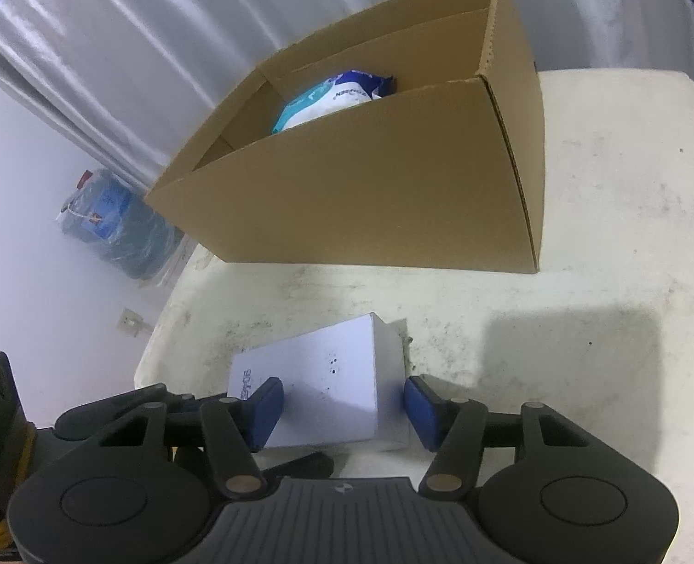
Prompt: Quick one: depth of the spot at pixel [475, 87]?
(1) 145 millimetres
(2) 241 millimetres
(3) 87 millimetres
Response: (3) 87 millimetres

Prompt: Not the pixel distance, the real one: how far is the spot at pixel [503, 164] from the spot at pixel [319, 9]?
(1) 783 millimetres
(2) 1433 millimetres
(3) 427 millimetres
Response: (3) 427 millimetres

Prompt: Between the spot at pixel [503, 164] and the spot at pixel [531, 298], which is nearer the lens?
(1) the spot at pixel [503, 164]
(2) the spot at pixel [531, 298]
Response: (1) the spot at pixel [503, 164]

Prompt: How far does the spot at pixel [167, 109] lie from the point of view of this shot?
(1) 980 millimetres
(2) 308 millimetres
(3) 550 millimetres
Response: (3) 550 millimetres

